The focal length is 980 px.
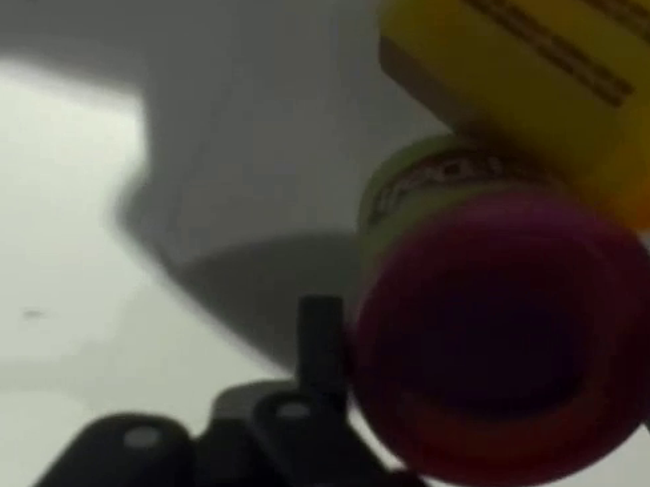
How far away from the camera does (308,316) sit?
15.4 centimetres

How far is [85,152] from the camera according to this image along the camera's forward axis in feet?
0.63

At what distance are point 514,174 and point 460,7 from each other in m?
0.03

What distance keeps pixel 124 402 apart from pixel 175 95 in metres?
0.07

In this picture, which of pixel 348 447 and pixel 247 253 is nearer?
pixel 348 447

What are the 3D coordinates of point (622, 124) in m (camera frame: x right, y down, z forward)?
(0.045, -0.018, 0.147)

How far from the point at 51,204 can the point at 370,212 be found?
0.215 ft

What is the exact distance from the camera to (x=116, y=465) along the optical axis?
111 millimetres

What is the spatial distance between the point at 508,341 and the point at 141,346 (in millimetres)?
90

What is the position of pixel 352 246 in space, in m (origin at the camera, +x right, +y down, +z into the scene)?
(0.006, 0.001, 0.203)

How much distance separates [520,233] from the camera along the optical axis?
0.470 feet

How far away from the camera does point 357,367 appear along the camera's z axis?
150mm

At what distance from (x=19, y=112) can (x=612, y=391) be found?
119mm

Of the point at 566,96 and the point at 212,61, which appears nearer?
the point at 566,96

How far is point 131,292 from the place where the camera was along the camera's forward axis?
20.4 centimetres

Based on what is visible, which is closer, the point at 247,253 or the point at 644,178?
the point at 644,178

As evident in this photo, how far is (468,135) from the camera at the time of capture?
6.90 inches

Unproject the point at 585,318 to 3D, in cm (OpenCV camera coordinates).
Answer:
(3.9, 1.1, 14.8)

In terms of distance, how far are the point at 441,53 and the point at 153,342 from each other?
0.310 feet

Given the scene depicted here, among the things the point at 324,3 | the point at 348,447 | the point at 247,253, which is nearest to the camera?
the point at 348,447

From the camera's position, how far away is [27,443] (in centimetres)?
21.9

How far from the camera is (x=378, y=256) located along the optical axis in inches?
6.04

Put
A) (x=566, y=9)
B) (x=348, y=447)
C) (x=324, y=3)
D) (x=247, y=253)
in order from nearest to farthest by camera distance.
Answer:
(x=348, y=447) → (x=566, y=9) → (x=324, y=3) → (x=247, y=253)
